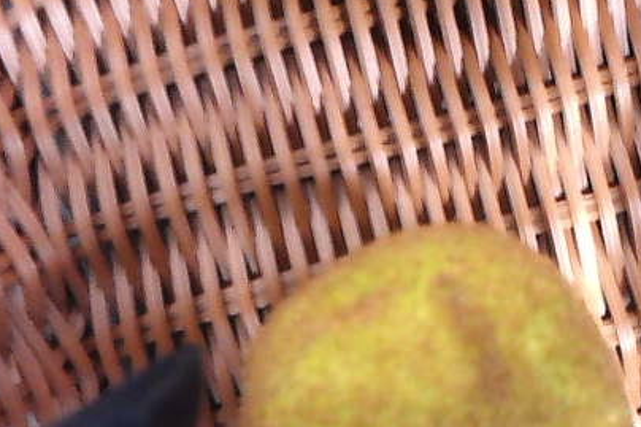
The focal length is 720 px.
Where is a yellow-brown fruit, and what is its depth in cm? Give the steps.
Pixel: (443, 410)
Edges: (243, 395), (624, 395)
Apparent size = 624 - 243 = 381 px
Real size ≈ 5.2 cm
Depth = focal length · real size / apparent size = 720 · 5.2 / 381 = 9.8 cm
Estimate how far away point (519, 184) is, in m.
0.137
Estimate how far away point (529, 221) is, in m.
0.138
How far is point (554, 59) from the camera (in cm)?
13.5
